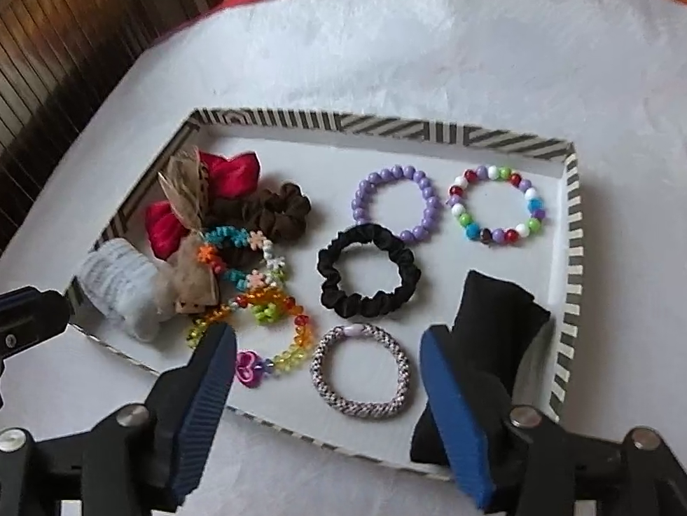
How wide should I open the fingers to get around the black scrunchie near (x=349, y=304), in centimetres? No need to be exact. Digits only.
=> 6
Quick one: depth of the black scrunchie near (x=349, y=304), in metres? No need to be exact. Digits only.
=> 0.25
